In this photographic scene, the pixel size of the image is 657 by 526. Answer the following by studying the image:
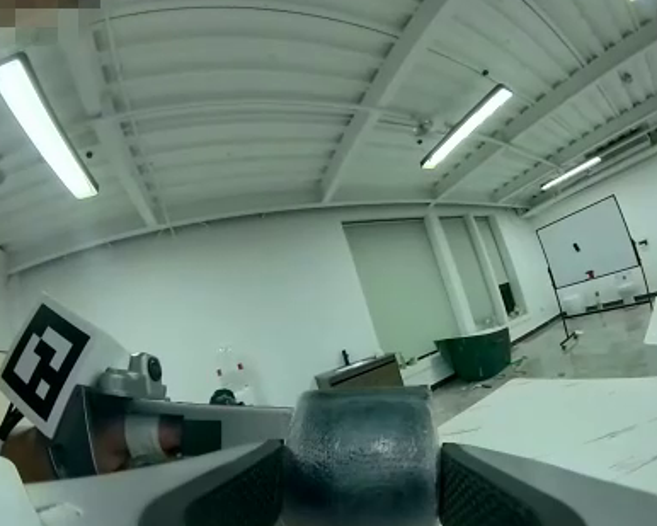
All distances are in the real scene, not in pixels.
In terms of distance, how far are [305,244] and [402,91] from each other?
193.8 centimetres

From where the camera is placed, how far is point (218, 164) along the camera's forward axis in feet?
7.79

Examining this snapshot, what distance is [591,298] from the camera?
11.515 ft

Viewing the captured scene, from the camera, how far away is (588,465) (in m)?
0.20

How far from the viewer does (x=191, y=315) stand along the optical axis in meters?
2.52

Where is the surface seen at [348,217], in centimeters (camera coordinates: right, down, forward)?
(26.0, -63.4, 356.4)

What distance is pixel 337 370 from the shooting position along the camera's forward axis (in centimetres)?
250.9

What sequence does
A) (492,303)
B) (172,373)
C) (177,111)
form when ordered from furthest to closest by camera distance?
(492,303), (172,373), (177,111)

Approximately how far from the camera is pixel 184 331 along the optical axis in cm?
244.8

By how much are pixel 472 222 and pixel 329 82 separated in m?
3.79

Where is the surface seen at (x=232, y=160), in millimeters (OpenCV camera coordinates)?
(-906, -973, 2403)

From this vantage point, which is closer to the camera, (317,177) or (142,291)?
(142,291)

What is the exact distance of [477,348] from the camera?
2640mm

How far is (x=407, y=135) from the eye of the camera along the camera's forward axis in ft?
8.80

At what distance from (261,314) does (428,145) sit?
2739 mm

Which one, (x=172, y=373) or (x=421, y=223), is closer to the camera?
(x=172, y=373)

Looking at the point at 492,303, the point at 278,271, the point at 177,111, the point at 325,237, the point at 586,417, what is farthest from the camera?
the point at 492,303

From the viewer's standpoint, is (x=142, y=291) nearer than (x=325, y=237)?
Yes

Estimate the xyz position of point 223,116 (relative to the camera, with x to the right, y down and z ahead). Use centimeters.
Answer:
(-81.9, -114.9, 191.2)

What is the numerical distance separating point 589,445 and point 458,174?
3946 millimetres

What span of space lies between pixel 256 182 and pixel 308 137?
78.6cm

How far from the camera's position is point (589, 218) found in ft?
7.63

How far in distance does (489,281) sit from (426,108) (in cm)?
329.1
